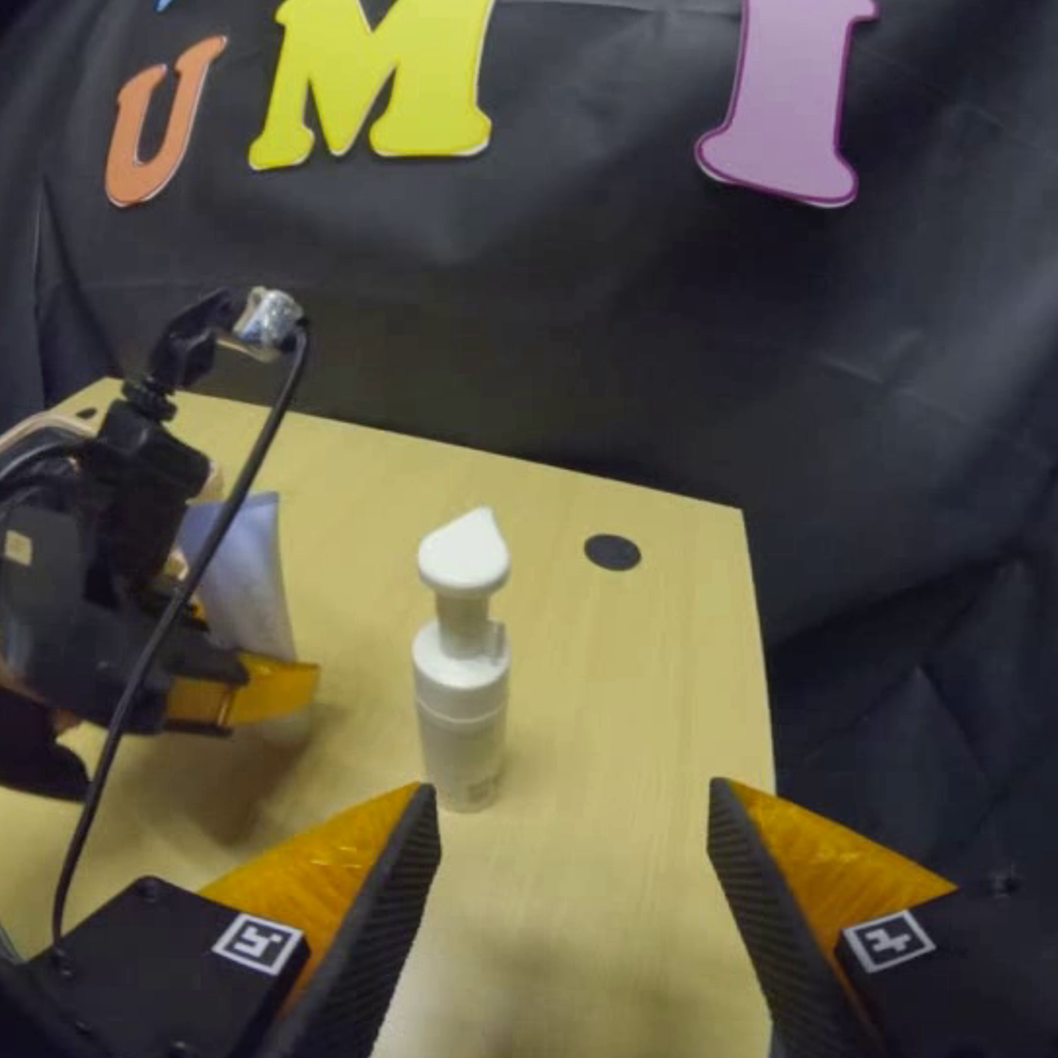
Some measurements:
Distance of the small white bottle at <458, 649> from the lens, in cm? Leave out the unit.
27.4
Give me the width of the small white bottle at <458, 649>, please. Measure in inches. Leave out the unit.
1.7
